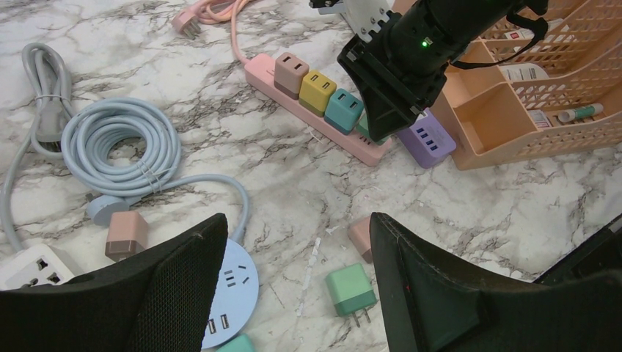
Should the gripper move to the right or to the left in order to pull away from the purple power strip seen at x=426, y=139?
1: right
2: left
2
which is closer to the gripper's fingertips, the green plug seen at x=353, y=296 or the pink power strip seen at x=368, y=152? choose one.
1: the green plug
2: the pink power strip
1
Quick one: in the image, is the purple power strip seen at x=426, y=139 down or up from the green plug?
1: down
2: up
2
